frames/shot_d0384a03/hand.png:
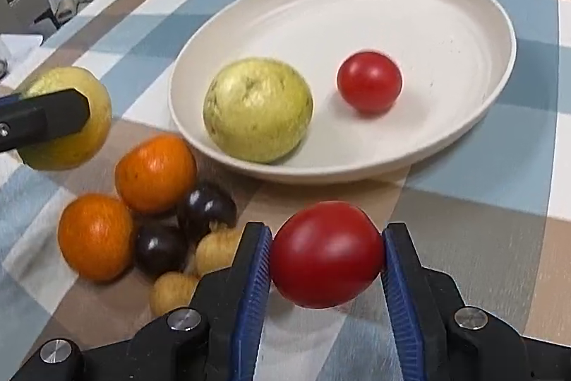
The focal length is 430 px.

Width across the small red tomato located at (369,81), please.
around 3.3 cm

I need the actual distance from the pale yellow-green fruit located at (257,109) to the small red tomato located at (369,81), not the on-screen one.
around 5.8 cm

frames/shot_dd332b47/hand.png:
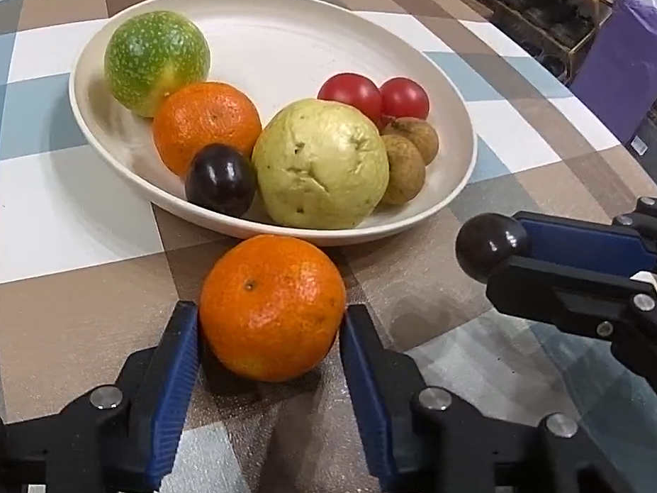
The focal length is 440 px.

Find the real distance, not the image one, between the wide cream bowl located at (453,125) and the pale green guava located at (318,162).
around 12.5 cm

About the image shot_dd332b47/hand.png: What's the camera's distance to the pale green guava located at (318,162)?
around 15.6 cm

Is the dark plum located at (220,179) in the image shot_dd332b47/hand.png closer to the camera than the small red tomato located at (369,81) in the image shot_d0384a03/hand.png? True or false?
true

